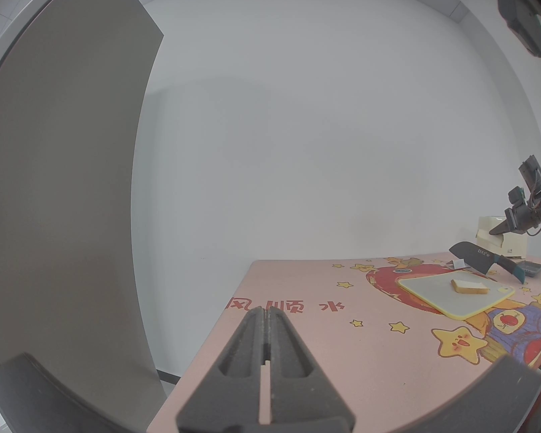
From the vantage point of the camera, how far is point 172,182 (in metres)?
0.643

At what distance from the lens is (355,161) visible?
623 mm

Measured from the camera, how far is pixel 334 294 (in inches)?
13.01

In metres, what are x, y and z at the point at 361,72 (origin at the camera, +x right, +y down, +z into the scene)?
(0.419, -0.650, 0.615)

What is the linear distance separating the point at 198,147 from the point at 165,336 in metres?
0.884

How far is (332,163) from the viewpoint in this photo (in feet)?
2.050

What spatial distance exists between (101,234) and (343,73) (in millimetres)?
1055

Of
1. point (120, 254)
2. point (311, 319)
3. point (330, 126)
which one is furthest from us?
point (330, 126)

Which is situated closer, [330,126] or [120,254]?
[120,254]

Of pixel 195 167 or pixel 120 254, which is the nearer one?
pixel 120 254

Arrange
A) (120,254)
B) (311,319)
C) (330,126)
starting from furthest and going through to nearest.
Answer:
(330,126) > (120,254) > (311,319)

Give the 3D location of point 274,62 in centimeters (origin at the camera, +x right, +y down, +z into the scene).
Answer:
(2.8, -67.1, 62.5)

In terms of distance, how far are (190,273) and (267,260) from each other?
317 millimetres

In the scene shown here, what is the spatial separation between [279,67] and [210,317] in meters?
1.097

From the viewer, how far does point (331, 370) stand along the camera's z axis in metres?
0.142

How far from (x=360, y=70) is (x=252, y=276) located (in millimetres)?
954

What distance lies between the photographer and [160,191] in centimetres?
64.5

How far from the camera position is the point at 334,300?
1.006 ft

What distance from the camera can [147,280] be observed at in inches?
25.64

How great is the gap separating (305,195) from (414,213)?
1.535ft

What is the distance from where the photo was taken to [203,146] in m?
0.638

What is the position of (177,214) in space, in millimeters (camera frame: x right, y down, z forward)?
(-367, -10, 644)
